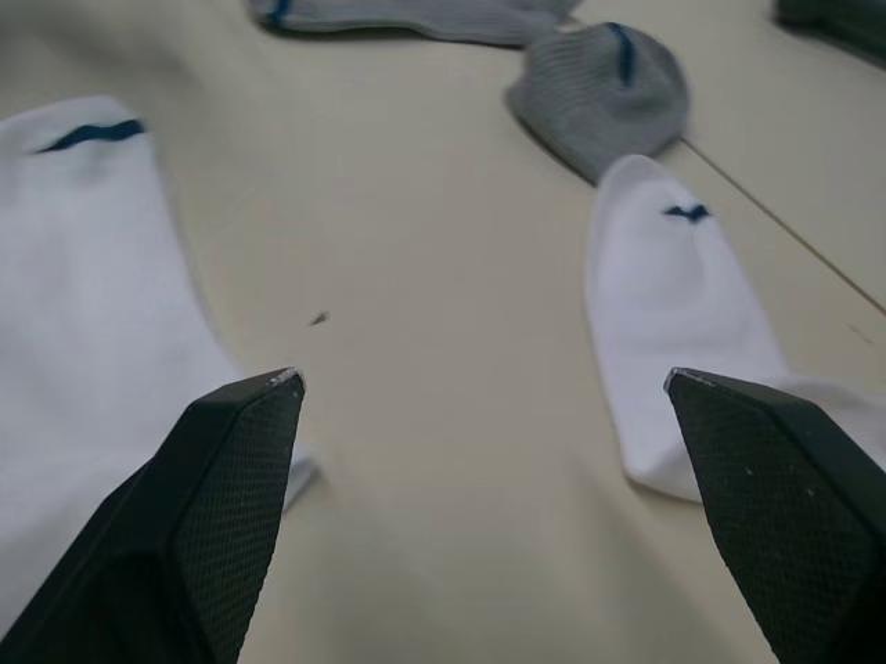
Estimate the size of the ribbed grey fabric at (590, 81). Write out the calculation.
Real size: about 8.2 cm
Edges: (546, 38), (659, 150)
Size in pixels = sqrt((659 - 546)^2 + (150 - 38)^2) = 159 px
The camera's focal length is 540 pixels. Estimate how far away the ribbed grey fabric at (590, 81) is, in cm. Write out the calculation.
Distance from the camera = focal length * real size / size in pixels = 540 * 8.2 / 159 = 27.8 cm
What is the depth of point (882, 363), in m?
0.23
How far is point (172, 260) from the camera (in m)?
0.19
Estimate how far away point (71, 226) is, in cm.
19.0
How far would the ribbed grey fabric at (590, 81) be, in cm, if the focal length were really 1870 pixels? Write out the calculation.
Distance from the camera = focal length * real size / size in pixels = 1870 * 8.2 / 159 = 96.4 cm
